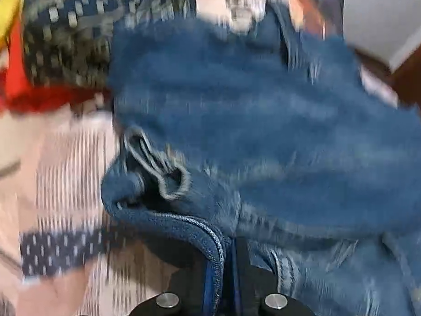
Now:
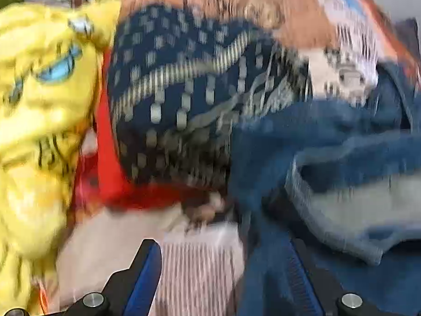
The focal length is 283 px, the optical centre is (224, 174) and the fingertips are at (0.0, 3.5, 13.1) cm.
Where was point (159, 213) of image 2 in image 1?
[51, 114]
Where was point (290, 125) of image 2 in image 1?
[165, 32]
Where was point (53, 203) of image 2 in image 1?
out of view
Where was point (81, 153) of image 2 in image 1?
out of view
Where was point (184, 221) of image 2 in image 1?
[70, 116]
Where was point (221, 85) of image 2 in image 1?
[112, 1]
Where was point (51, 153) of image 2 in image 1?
out of view
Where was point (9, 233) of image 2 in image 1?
out of view
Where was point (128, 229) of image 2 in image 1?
[24, 127]
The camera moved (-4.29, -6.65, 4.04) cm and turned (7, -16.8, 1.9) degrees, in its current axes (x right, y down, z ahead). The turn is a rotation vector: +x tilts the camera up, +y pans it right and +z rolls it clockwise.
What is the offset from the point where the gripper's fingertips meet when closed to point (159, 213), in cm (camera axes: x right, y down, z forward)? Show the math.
Same point in image 1: (51, 114)
Lens distortion: too large to triangulate
Depth ≈ 27.9 cm
Right of the camera ≈ -6.5 cm
Down from the camera ≈ 4.0 cm
From the fingertips = (right, down, depth) - fingertips = (-6.5, 4.0, 27.9) - (0.0, 3.5, 13.1) = (-6.5, 0.5, 14.8) cm
Between the fingers? no
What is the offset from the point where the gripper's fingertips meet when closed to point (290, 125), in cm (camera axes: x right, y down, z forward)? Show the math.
Same point in image 1: (165, 32)
Lens distortion: too large to triangulate
Depth ≈ 23.6 cm
Right of the camera ≈ 5.7 cm
Down from the camera ≈ -4.2 cm
From the fingertips = (right, down, depth) - fingertips = (5.7, -4.2, 23.6) - (0.0, 3.5, 13.1) = (5.7, -7.7, 10.5) cm
Between the fingers? no
